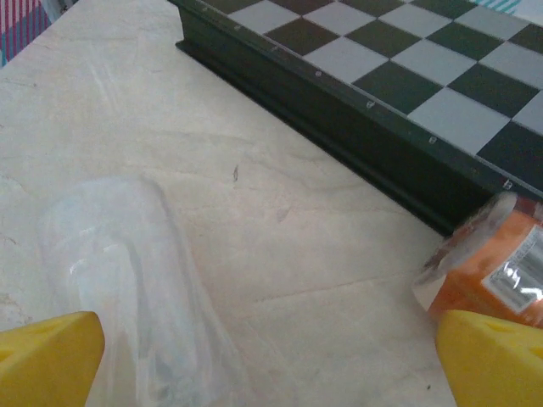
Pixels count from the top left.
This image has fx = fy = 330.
- Where would the checkerboard located at (382, 76) land, top or bottom, once the image is given a quarter-turn clockwise?
- Bottom.
- Which thirds line would the orange-labelled bottle located at (496, 271) have to cross the centre of the frame to reach: left or right?
- Left.
